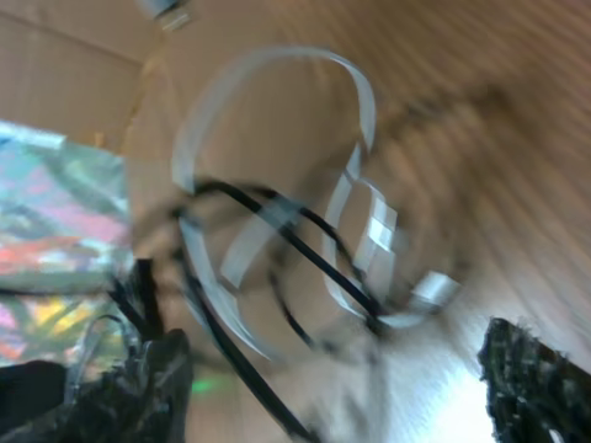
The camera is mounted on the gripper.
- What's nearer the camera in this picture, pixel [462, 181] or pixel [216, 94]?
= pixel [462, 181]
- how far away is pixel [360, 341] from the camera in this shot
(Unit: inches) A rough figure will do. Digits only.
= 10
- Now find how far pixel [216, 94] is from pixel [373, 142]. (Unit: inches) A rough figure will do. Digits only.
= 12
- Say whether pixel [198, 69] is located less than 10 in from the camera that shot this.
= no
